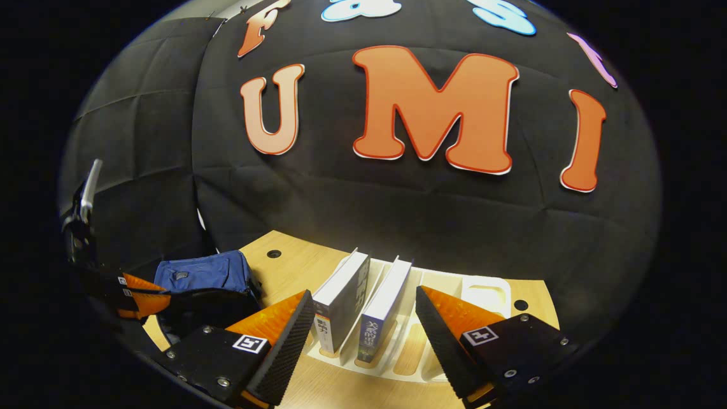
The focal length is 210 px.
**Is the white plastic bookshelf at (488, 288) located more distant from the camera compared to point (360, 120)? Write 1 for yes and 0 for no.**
0

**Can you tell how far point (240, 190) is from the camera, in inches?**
roughly 27.8 in

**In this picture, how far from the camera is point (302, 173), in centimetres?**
roughly 57.5 cm

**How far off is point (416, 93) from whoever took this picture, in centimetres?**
roughly 35.7 cm

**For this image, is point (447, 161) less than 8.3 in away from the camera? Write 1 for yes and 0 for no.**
0

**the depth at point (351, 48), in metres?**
roughly 0.356 m

